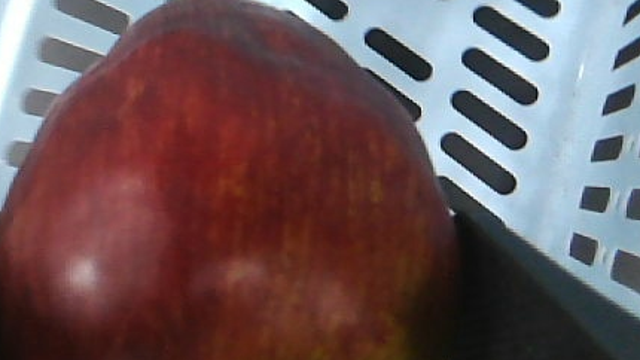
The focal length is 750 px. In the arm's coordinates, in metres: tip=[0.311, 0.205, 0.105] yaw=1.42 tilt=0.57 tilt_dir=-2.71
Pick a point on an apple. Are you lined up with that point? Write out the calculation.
Apple: pixel (225, 261)
Going straight down, the gripper lands at: (224, 272)
Error right in the image ≈ 0.012 m
Error up in the image ≈ 0.007 m
Image right, in the arm's axes = (cos(yaw), sin(yaw)) = (cos(1.42), sin(1.42)) = (0.150, 0.989)
Image up, in the arm's axes = (-sin(yaw), cos(yaw)) = (-0.989, 0.150)
Move = error right · image right + error up · image up = 0.012 · (0.150, 0.989) + 0.007 · (-0.989, 0.150) = (-0.005, 0.013) m
New position = tip + move = (0.311, 0.205) + (-0.005, 0.013) = (0.306, 0.218) m
Distance to move = √((-0.005)² + 0.013²) = 0.014 m
Lined up (within 0.02 m)? 0.014 < 0.02, so yes
